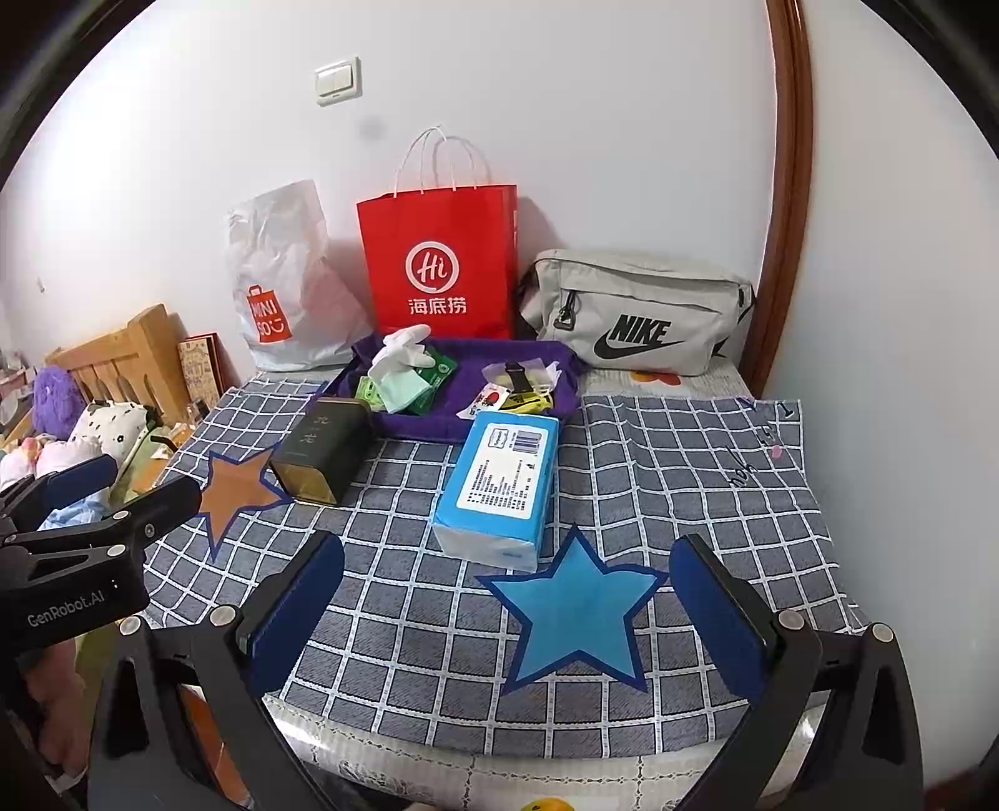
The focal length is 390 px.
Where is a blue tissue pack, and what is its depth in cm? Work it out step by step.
Position in the image: (491, 511)
Endpoints: (450, 478), (549, 497)
Size in pixels = sqrt((549 - 450)^2 + (497 - 478)^2) = 101 px
Physical size: about 9.0 cm
Distance = focal length * physical size / size in pixels = 390 * 9.0 / 101 = 34.8 cm
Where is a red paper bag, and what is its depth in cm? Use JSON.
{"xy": [438, 249], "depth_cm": 52.3}
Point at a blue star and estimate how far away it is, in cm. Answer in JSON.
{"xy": [577, 609], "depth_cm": 29.4}
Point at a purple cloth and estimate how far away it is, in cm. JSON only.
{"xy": [473, 353], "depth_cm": 60.5}
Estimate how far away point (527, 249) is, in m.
0.627
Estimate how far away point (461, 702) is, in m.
0.234
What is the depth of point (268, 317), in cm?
51.9
